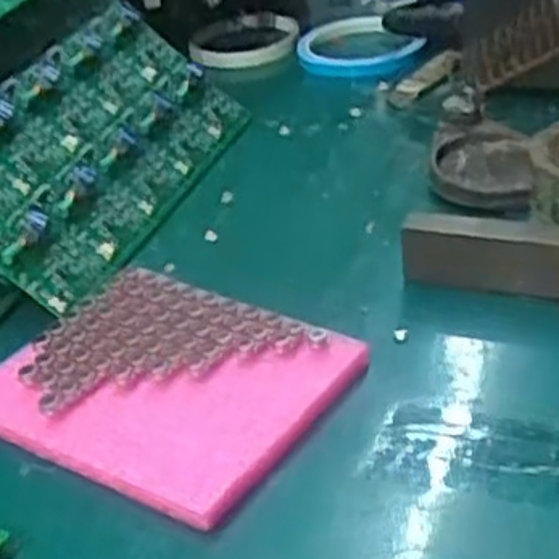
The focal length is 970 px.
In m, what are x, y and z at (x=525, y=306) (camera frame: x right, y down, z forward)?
(0.112, 0.012, 0.438)

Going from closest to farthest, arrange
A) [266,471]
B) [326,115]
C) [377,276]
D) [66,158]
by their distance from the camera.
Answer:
[266,471] < [377,276] < [66,158] < [326,115]

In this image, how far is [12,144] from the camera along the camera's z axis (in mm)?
502

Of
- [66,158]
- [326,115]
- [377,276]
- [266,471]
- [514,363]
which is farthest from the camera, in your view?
[326,115]

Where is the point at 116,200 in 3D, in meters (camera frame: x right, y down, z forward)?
(-0.085, -0.041, 0.521)

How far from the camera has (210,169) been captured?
573 millimetres

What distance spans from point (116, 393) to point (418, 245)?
15.1cm

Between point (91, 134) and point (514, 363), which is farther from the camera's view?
point (91, 134)

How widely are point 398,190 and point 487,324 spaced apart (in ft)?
0.37

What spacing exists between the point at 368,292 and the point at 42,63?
0.22 meters

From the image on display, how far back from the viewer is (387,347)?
1.387ft

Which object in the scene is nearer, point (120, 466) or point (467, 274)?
point (120, 466)

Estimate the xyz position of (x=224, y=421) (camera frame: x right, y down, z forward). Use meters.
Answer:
(-0.022, 0.056, 0.382)

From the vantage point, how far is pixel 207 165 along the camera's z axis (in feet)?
1.89

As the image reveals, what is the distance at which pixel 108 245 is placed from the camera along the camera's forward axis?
50.0cm

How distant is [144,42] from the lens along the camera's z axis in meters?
0.60

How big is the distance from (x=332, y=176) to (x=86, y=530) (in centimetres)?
26.6

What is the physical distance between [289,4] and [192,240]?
0.909 ft

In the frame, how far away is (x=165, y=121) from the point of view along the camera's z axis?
57.2 cm

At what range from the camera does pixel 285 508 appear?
353 mm

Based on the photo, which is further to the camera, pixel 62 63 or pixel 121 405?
pixel 62 63

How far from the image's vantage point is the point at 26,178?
49.6 centimetres

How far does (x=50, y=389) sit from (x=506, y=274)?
0.20m
